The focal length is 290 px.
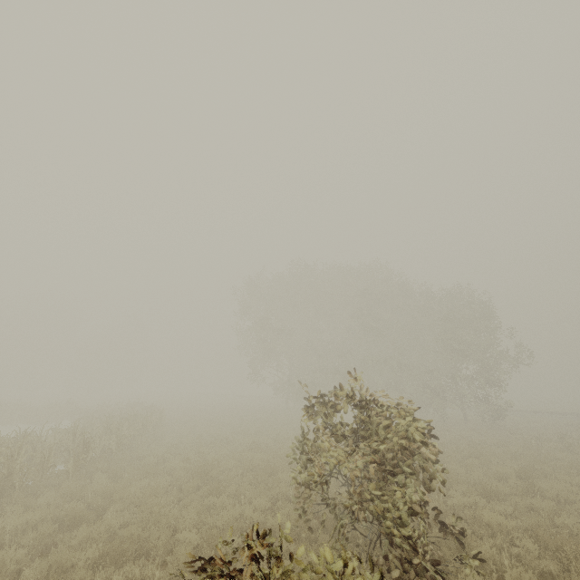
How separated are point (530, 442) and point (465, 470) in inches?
334

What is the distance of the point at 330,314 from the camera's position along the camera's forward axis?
32.8 m

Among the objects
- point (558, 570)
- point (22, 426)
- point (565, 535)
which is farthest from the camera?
point (22, 426)

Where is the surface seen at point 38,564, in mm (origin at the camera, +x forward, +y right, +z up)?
(5699, -4942, -5388)

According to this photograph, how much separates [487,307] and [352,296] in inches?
544

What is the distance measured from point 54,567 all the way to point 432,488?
721 centimetres

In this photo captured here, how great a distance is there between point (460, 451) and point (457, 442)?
8.21ft

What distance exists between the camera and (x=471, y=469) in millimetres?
11766

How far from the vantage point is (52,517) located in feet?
25.2

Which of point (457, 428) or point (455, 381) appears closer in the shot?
point (457, 428)

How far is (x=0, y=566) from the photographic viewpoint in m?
5.52

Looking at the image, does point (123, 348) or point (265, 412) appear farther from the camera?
point (123, 348)

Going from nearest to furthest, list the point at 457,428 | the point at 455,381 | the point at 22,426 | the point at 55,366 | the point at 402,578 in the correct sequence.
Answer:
the point at 402,578, the point at 457,428, the point at 455,381, the point at 22,426, the point at 55,366

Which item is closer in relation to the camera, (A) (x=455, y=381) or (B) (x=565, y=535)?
(B) (x=565, y=535)

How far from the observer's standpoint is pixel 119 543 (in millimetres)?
5895

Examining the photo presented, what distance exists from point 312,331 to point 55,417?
27.4 metres
